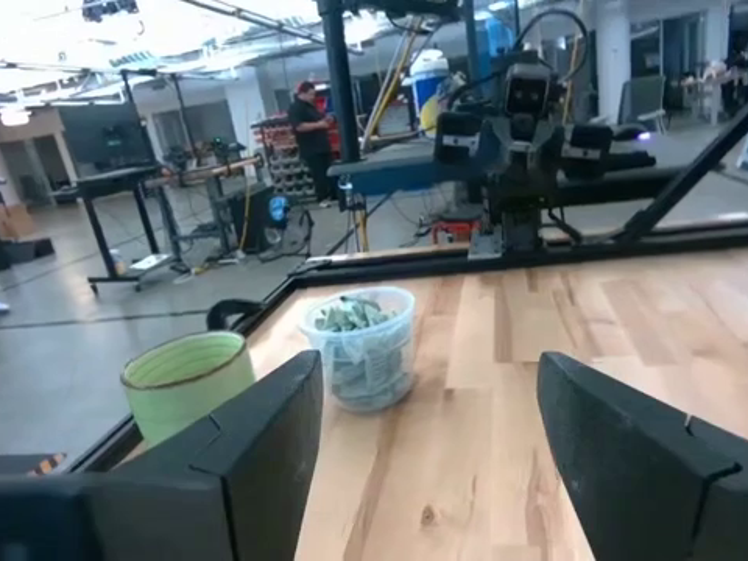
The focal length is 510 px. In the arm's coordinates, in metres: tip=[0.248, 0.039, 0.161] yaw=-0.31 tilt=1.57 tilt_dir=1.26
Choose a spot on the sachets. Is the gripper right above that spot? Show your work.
Sachets: pixel (348, 317)
Where the gripper would land: below the image
Offset right in the image ≈ -0.055 m
Offset up in the image ≈ 0.264 m
Image right, in the arm's axes = (cos(yaw), sin(yaw)) = (cos(-0.31), sin(-0.31)) = (0.952, -0.305)
Image up, in the arm's axes = (-sin(yaw), cos(yaw)) = (0.305, 0.952)
Move = offset right · image right + offset up · image up = -0.055 · (0.952, -0.305) + 0.264 · (0.305, 0.952) = (0.028, 0.268) m
New position = tip + move = (0.248, 0.039) + (0.028, 0.268) = (0.276, 0.307) m
Distance to move = √(0.028² + 0.268²) = 0.269 m
Lined up (within 0.02 m)? 0.269 ≥ 0.02, so no
